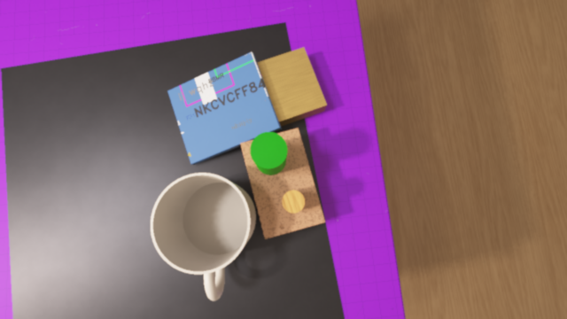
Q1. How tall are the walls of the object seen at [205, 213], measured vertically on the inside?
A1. 80mm

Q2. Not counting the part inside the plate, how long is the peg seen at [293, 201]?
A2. 35mm

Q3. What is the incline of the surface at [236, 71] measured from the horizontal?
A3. 13°

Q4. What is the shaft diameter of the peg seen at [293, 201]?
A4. 22mm

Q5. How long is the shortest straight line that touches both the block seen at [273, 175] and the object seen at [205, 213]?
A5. 5mm

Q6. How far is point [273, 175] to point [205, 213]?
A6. 98mm

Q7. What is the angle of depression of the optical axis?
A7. 82°

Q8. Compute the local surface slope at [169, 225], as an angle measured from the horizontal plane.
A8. 89°

